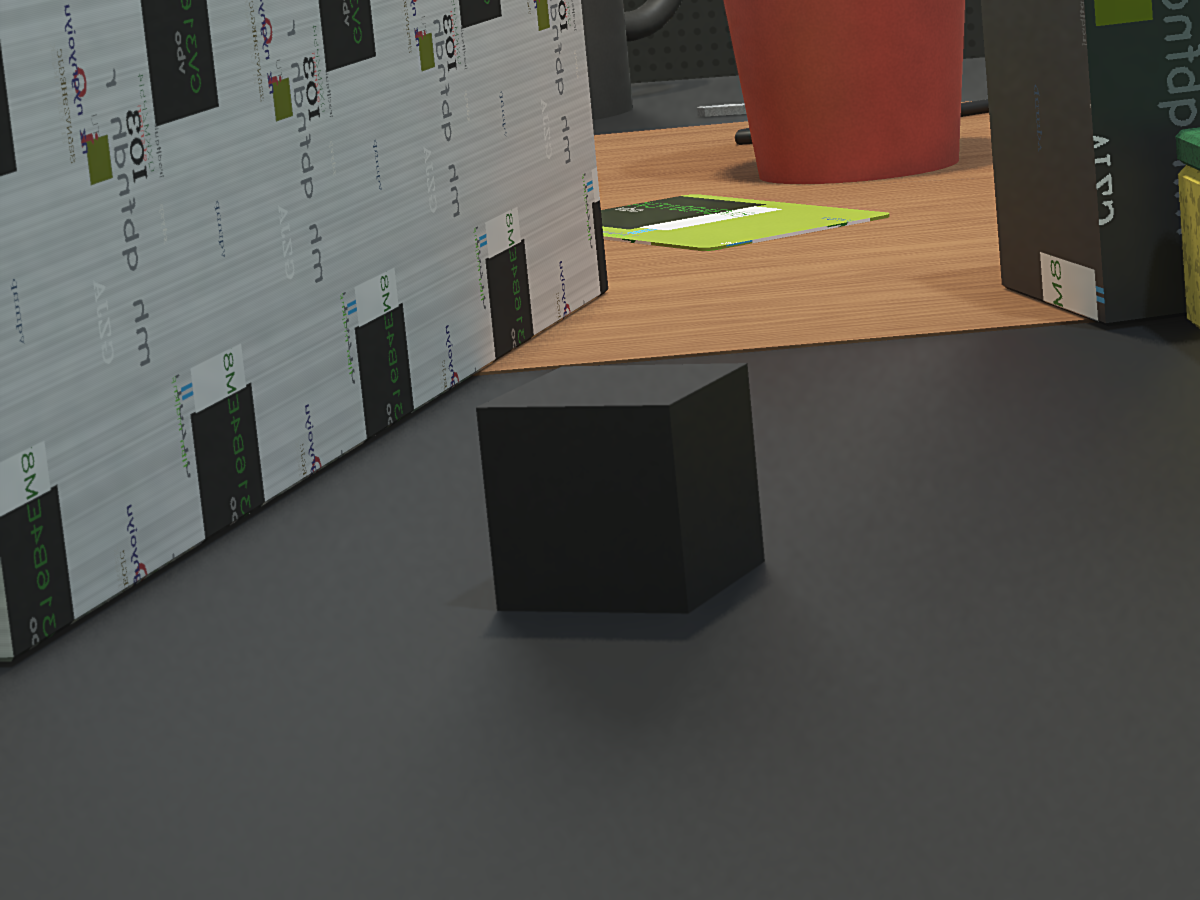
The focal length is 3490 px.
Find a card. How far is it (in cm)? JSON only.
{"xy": [721, 221], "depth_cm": 84.1}
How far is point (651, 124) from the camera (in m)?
1.088
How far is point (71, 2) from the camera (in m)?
0.501
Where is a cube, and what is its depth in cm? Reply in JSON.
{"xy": [621, 488], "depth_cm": 47.0}
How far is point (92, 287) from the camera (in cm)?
50.4
